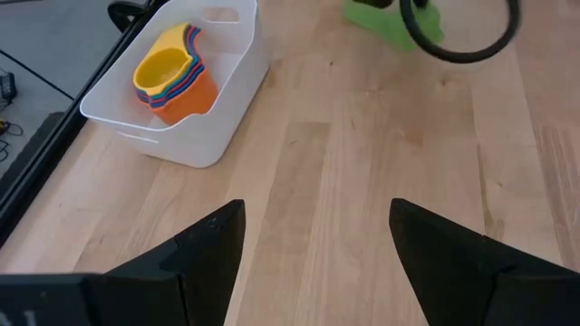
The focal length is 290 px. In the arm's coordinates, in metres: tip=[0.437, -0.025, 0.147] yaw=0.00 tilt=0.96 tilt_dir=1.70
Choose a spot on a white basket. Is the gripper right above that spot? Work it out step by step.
White basket: at (190, 143)
Going straight down, the gripper lands at: (341, 294)
Gap right in the image ≈ -0.130 m
Gap up in the image ≈ 0.134 m
Image right, in the arm's axes = (cos(yaw), sin(yaw)) = (cos(0.00), sin(0.00)) = (1.000, 0.000)
Image up, in the arm's axes = (-sin(yaw), cos(yaw)) = (0.000, 1.000)
Move = gap right × image right + gap up × image up = -0.130 × (1.000, 0.000) + 0.134 × (0.000, 1.000) = (-0.130, 0.134) m
Goal = tip + move = (0.437, -0.025) + (-0.130, 0.134) = (0.307, 0.109) m
Length of the move = √((-0.130)² + 0.134²) = 0.187 m
Lined up (within 0.02 m)? 0.187 ≥ 0.02, so no
